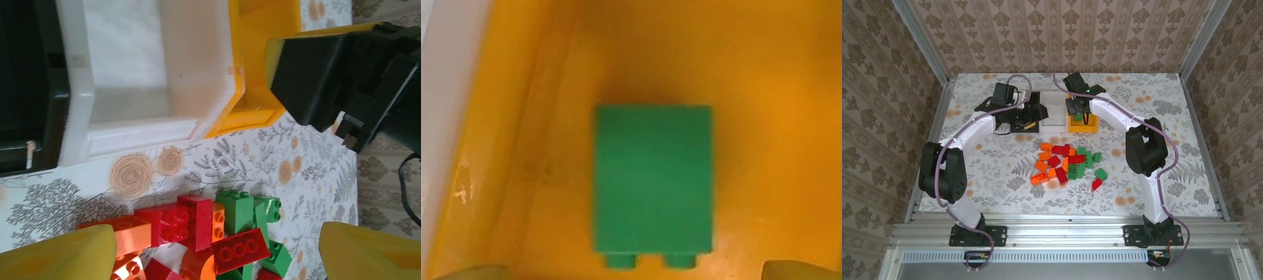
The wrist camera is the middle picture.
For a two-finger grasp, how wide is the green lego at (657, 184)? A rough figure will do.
About 3 cm
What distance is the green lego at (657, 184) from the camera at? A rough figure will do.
About 15 cm
